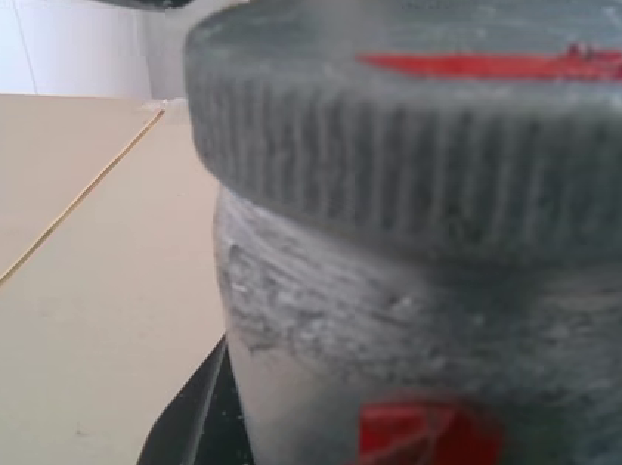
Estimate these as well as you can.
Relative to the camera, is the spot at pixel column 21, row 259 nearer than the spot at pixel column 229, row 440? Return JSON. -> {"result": false}
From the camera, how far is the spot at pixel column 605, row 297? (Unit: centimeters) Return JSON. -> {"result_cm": 5.2}
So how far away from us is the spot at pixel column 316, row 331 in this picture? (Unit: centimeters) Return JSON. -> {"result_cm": 5.7}
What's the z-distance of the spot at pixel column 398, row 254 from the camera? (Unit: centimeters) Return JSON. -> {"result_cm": 5.3}
